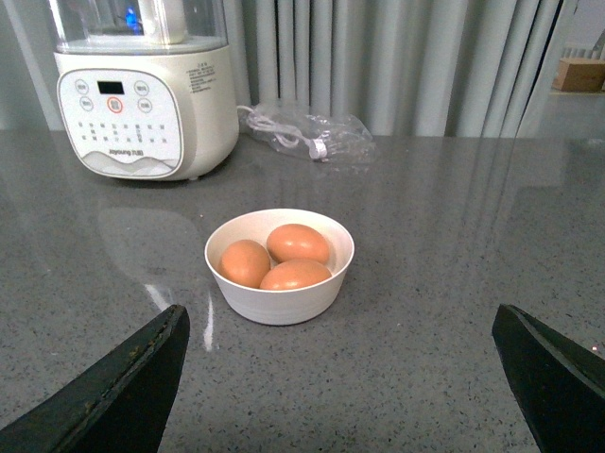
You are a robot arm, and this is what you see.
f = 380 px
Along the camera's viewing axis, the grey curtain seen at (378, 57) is 662 millimetres out.
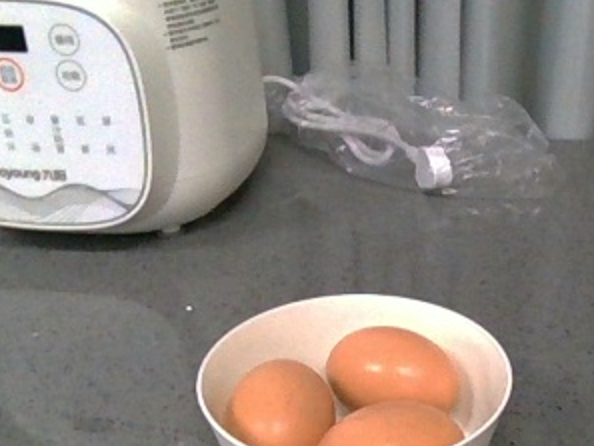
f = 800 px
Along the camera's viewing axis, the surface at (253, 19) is 572 millimetres out.
